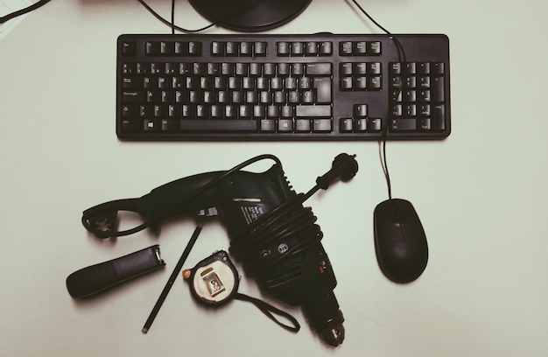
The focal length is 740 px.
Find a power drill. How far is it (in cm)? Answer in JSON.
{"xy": [253, 230], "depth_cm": 94.5}
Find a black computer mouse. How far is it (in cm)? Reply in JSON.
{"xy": [399, 241], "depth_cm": 98.6}
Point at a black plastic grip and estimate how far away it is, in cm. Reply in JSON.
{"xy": [113, 272], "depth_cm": 97.2}
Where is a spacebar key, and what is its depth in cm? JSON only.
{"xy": [219, 125], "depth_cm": 99.5}
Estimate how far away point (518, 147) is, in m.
1.020
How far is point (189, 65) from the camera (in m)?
0.997
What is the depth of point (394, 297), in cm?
99.5
